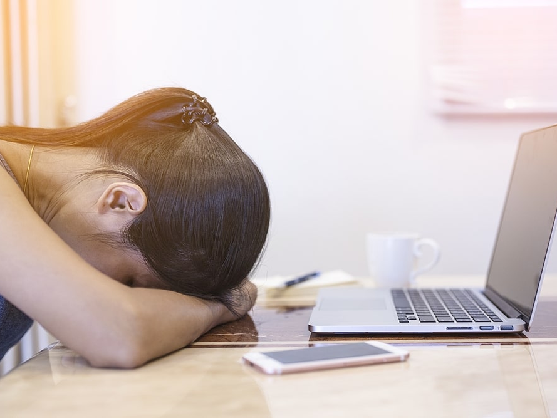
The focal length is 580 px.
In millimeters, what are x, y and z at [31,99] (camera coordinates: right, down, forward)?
(-689, -306, 1625)

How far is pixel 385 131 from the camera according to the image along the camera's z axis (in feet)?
5.25

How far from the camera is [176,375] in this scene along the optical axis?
548 mm

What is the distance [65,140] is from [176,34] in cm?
88

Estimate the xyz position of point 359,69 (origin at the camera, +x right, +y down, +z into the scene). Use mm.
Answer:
(225, -385, 1595)

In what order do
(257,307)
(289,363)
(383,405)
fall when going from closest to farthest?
(383,405) < (289,363) < (257,307)

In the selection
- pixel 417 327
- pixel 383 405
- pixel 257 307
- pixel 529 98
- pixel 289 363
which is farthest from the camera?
pixel 529 98

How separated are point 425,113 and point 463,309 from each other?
89cm

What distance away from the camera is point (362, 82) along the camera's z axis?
1.60 m

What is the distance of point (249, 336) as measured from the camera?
0.72 m

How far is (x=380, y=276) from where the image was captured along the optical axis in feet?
3.75

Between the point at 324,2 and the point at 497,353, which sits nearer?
the point at 497,353

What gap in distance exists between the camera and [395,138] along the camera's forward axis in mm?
1594

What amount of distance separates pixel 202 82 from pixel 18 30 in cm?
53

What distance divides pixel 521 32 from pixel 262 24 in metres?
0.69

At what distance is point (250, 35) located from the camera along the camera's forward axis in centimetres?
161

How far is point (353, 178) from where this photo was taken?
1614 mm

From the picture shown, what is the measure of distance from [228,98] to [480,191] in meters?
0.75

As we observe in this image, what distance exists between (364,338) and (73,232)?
408 millimetres

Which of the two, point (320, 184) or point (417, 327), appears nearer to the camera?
point (417, 327)

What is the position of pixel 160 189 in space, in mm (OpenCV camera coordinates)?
(-153, -25, 750)

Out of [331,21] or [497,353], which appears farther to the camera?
[331,21]

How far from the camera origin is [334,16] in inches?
62.6
